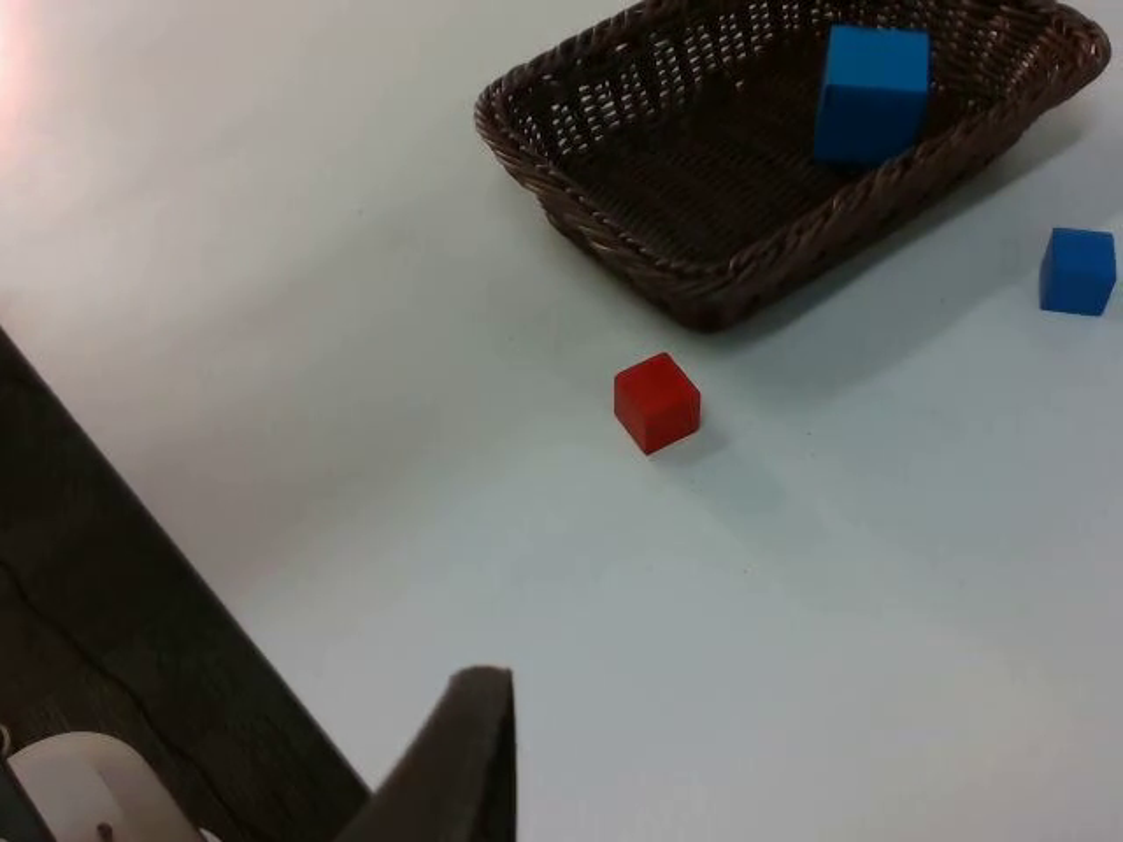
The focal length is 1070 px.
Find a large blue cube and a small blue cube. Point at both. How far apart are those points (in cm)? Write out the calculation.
Large blue cube: pixel (871, 95), depth ~ 53.9 cm
Small blue cube: pixel (1074, 271), depth ~ 50.4 cm
Offset in the image plane ~ 12.6 cm
Depth offset = 53.9 - 50.4 = 3.5 cm
Distance = sqrt(offset in the image plane**2 + depth offset**2) = sqrt(12.6**2 + 3.5**2) = 13.1 cm
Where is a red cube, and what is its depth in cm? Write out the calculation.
Pixel: (657, 402)
Edges: (637, 363), (676, 441)
Size in the image = sqrt((676 - 637)**2 + (441 - 363)**2) = 87 px
Real size ~ 4.0 cm
Depth = focal length * real size / size in the image = 1070 * 4.0 / 87 = 49.2 cm
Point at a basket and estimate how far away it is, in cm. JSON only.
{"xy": [581, 202], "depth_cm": 50.9}
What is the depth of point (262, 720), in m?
1.243
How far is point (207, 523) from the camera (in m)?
0.479
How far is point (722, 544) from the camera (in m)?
0.454
